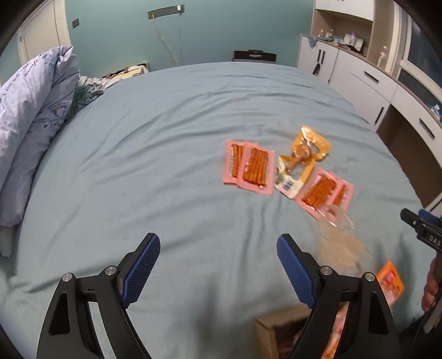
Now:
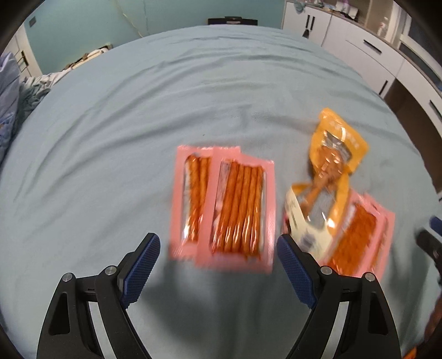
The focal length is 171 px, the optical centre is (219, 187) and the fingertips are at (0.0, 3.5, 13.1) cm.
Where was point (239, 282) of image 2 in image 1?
[255, 196]
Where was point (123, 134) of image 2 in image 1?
[192, 131]
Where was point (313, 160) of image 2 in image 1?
[294, 150]
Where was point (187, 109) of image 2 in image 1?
[229, 123]
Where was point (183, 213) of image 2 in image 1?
[230, 166]
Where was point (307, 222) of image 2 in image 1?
[289, 175]
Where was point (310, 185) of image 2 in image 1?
[291, 159]
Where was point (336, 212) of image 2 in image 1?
[305, 173]
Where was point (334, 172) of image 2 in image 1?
[305, 155]
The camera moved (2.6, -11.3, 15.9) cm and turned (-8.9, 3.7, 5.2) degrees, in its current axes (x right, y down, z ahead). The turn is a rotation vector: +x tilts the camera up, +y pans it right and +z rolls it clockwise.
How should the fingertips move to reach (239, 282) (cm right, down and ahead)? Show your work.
In image 1: (255, 196)
Lens distortion: too large to triangulate
Depth by eye: about 12.5 cm
Right of the camera: about 1.7 cm
Down from the camera: about 7.8 cm
From the fingertips = (right, down, depth) - fingertips = (1.7, 7.8, 12.5) - (0.0, 3.5, 13.1) = (1.7, 4.3, -0.6) cm
If I closed now, would that point be between the fingertips? no
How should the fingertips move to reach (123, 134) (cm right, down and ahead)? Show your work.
In image 1: (192, 131)
Lens distortion: too large to triangulate
Depth by eye: about 19.1 cm
Right of the camera: about -12.6 cm
Down from the camera: about -7.0 cm
From the fingertips = (right, down, depth) - fingertips = (-12.6, -7.0, 19.1) - (0.0, 3.5, 13.1) = (-12.6, -10.5, 6.0) cm
If I closed now, would that point be between the fingertips? no
